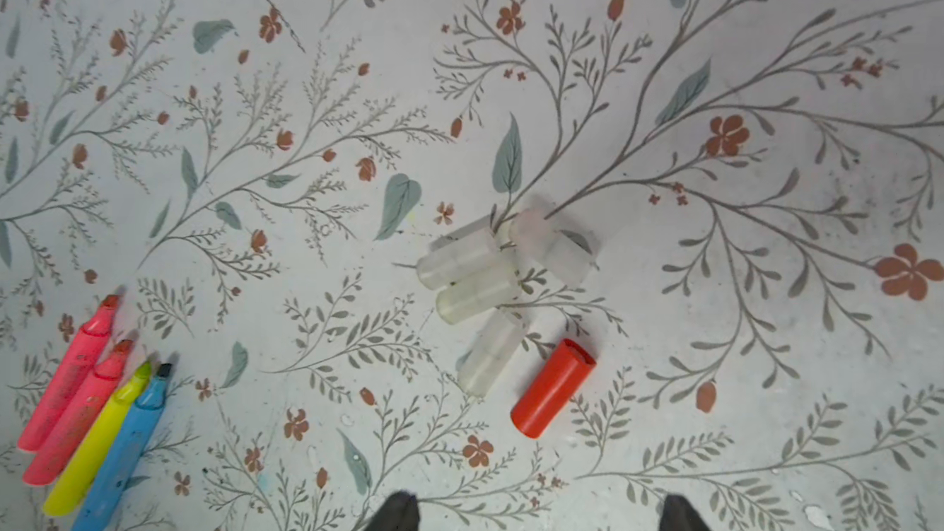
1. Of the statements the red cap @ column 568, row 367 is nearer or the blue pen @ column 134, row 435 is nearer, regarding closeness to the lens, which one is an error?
the blue pen is nearer
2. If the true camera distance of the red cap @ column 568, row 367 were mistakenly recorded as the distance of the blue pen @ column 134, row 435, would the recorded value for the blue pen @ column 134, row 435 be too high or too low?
too low
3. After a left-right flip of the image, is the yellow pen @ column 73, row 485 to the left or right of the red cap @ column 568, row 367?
right
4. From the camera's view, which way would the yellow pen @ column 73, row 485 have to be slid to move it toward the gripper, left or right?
right
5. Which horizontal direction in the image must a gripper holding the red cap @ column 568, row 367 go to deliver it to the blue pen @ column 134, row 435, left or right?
left
